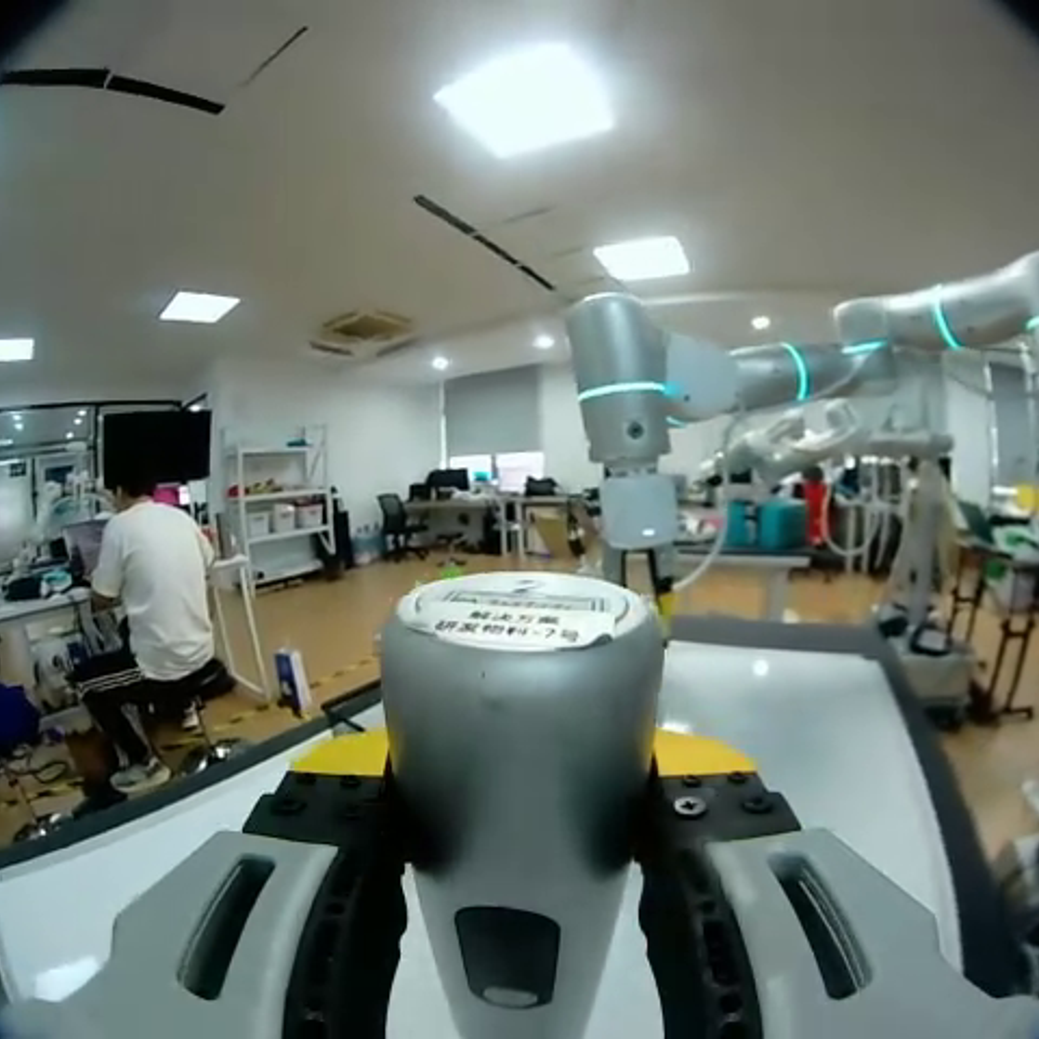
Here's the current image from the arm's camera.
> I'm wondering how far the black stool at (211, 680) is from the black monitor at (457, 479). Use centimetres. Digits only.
464.3
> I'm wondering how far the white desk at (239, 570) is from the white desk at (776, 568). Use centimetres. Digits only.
217.3
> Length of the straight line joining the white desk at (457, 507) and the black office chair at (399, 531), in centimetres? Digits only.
82.3
